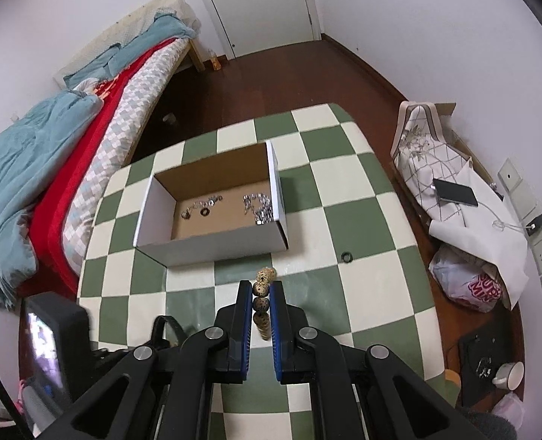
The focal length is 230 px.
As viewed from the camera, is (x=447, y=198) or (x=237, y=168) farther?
(x=447, y=198)

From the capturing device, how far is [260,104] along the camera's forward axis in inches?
49.70

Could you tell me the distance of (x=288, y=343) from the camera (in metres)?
0.068

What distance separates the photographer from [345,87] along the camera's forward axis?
120.6cm

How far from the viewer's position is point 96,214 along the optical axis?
0.423 metres

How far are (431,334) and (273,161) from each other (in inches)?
10.84

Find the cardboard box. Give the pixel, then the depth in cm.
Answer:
(220, 244), 25.6 cm

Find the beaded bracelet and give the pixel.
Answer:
[264, 293]

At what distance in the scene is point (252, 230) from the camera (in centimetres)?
23.5

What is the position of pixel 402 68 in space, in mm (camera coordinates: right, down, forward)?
(674, -771, 852)

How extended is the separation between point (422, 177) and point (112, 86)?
5.401 feet

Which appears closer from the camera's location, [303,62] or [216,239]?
[216,239]

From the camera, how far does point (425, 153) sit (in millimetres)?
593

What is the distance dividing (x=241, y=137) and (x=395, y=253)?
32.6cm

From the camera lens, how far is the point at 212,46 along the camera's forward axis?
66.90 inches

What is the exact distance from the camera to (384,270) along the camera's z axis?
24.3cm

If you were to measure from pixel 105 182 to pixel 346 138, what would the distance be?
0.598 meters

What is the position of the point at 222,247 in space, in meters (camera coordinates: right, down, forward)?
(-0.055, 0.031, 0.261)

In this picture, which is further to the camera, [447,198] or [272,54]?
[272,54]
